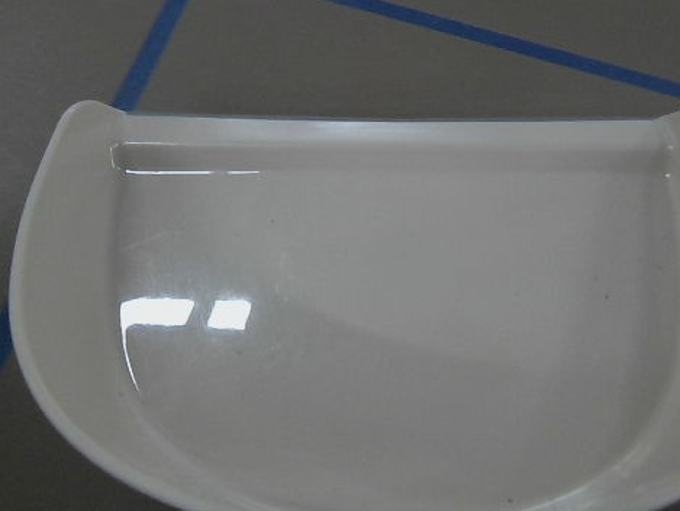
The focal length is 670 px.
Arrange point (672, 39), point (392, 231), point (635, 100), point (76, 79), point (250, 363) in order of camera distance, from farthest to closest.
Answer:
point (672, 39) → point (635, 100) → point (76, 79) → point (392, 231) → point (250, 363)

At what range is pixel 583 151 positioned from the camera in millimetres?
283

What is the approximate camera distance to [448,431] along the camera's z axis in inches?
9.37

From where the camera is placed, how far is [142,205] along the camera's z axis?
0.28 m

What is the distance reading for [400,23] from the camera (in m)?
0.34

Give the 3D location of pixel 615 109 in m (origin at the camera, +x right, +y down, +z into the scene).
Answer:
(0.138, -0.073, 0.329)

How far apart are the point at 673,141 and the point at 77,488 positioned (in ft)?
0.90

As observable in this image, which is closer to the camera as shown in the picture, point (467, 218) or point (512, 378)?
point (512, 378)

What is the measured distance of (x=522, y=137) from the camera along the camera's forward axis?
282 millimetres

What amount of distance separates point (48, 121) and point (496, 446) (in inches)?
8.99

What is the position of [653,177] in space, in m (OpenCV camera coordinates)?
(0.135, -0.034, 0.285)

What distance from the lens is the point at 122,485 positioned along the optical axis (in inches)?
9.45

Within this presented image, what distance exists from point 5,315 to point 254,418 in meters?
0.10

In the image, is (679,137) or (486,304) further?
(679,137)

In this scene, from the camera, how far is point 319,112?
31.1cm

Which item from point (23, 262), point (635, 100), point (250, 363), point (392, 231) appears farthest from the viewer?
point (635, 100)

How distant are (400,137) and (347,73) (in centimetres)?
6.0

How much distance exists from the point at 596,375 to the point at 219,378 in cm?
13.9

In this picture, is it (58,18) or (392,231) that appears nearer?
(392,231)

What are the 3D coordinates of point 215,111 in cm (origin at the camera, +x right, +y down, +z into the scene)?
(-5.6, -6.5, 30.5)

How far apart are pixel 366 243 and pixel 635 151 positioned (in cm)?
12.6

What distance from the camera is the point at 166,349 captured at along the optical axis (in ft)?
0.83

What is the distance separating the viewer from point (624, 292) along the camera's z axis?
0.26 meters
